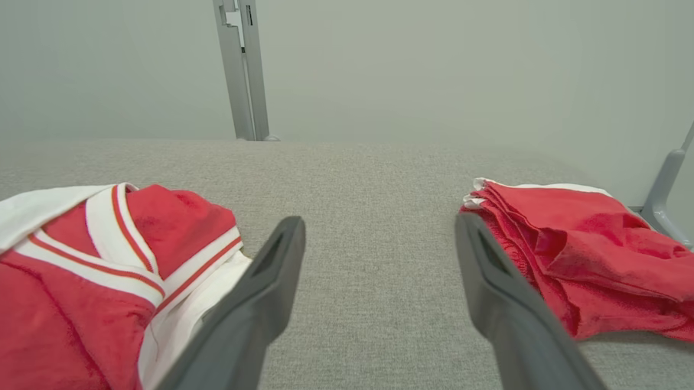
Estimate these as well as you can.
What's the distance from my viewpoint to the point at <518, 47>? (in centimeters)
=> around 73.6 cm
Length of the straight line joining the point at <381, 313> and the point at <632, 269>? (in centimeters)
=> around 16.0 cm
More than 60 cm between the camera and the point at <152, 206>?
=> no
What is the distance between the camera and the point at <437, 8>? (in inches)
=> around 27.9 in
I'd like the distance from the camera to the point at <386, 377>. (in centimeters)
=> around 21.8 cm
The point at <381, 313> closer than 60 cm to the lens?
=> yes
